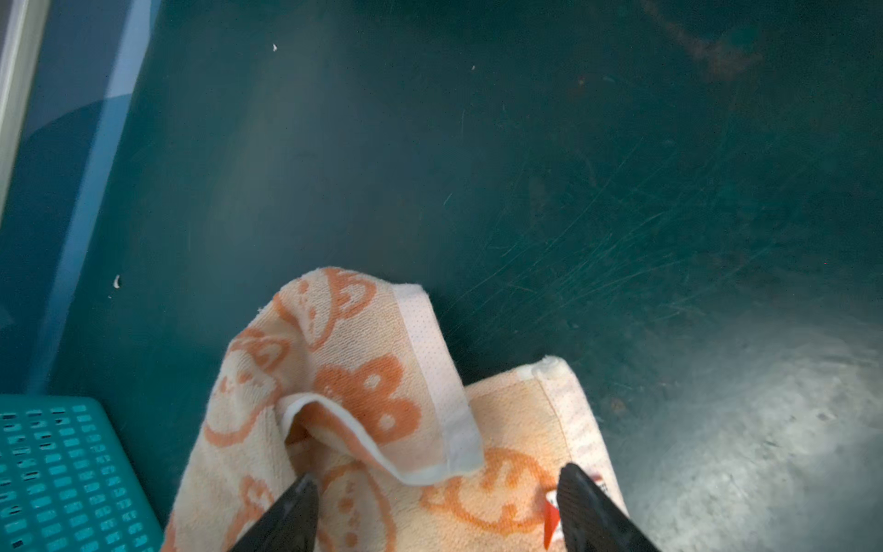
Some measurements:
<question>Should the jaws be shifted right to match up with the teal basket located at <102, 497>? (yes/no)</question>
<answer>No.</answer>
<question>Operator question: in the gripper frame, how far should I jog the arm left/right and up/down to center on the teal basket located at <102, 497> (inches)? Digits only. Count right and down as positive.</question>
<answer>[-10.0, 5.6]</answer>
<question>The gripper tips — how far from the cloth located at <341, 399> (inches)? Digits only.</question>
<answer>2.6</answer>
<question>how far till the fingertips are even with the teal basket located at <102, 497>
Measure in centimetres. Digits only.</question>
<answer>9.0</answer>
